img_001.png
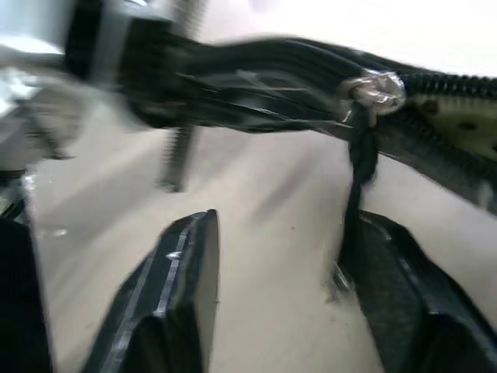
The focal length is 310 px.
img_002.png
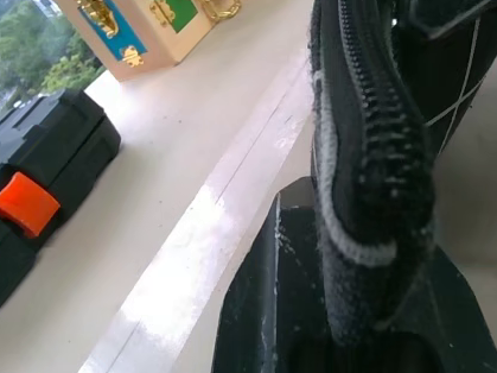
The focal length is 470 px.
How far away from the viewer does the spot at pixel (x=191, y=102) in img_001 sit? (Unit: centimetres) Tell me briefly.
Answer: About 14 centimeters from the camera.
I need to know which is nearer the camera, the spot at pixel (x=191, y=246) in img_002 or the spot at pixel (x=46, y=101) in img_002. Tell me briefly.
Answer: Looks like the spot at pixel (x=191, y=246) in img_002.
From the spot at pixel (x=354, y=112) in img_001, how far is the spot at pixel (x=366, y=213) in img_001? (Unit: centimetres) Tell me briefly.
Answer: About 3 centimeters apart.
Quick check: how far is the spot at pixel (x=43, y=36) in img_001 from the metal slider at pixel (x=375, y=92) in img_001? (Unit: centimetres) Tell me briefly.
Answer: Around 12 centimeters, point to point.
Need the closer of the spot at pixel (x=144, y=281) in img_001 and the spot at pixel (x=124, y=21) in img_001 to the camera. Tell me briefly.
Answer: Should be the spot at pixel (x=144, y=281) in img_001.
